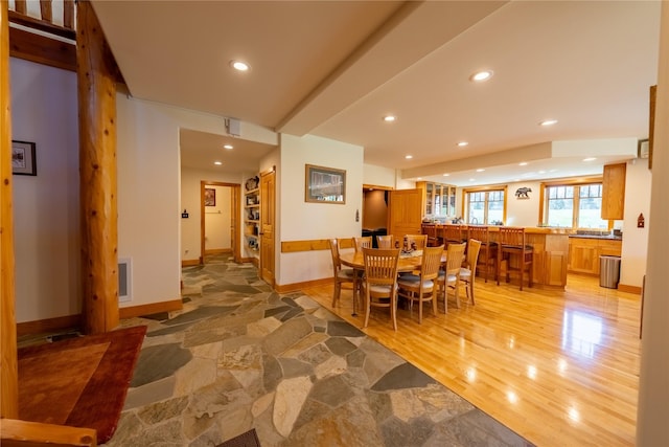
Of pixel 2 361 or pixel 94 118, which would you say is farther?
pixel 94 118

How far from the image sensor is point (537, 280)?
4.45 m

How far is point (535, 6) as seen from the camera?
1479 mm

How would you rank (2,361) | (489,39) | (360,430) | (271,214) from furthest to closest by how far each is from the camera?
(271,214), (489,39), (360,430), (2,361)

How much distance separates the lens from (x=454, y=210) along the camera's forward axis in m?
7.61

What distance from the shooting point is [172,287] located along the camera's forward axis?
313cm

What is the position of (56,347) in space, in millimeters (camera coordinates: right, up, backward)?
(-2529, -1124, -2230)

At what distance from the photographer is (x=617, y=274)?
440 centimetres

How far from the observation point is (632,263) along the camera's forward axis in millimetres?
4113

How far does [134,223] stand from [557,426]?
420 cm

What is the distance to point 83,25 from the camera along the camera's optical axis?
7.88 feet

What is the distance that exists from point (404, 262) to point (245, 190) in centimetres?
464

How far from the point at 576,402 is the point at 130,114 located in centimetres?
489

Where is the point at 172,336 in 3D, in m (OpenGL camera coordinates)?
(-1.64, -1.15, -2.49)

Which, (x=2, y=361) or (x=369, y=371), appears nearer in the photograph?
(x=2, y=361)

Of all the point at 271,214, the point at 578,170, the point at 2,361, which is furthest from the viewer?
the point at 578,170

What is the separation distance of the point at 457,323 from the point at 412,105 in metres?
2.60

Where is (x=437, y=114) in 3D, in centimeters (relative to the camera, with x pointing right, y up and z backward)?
(128, 135, -305)

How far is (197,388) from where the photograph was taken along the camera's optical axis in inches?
70.2

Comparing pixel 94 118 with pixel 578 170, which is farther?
pixel 578 170

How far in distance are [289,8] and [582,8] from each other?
1805mm

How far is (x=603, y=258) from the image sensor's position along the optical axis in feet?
14.9

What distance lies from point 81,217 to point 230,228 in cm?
477
